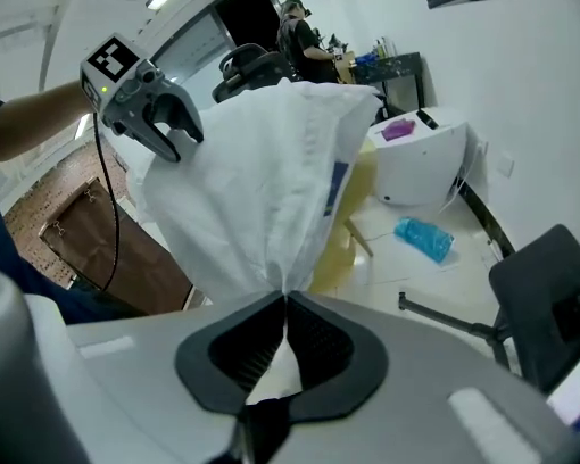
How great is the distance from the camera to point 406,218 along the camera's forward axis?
86.7cm

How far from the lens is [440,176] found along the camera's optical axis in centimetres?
74.9

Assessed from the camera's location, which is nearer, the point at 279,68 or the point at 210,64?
the point at 279,68

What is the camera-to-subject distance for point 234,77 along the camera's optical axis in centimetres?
60.2

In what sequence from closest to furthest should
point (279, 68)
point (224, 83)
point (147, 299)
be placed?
point (279, 68), point (224, 83), point (147, 299)

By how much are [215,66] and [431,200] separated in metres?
3.411

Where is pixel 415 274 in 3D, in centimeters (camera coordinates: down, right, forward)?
(22.6, 61.6, 74.2)

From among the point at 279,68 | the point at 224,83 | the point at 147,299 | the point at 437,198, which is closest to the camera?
the point at 279,68

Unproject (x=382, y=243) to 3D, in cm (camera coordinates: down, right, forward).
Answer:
(7.9, 53.7, 93.6)

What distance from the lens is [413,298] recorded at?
681 mm

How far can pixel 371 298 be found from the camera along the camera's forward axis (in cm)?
79.6

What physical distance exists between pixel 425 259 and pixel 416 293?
0.190 m

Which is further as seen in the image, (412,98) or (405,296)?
(412,98)

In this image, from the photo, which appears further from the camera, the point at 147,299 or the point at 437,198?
the point at 437,198

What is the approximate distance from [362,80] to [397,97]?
742 mm

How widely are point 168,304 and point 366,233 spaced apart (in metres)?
1.296

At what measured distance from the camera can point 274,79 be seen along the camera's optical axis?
62.4cm

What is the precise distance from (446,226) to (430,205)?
197 mm

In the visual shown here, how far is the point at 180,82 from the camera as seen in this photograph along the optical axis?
2.080 metres

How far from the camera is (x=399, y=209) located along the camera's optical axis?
1020mm

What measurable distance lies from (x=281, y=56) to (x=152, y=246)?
1204mm

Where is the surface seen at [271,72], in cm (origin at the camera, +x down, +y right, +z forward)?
(-73.3, -8.7, 59.0)

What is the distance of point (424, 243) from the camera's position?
2.518ft
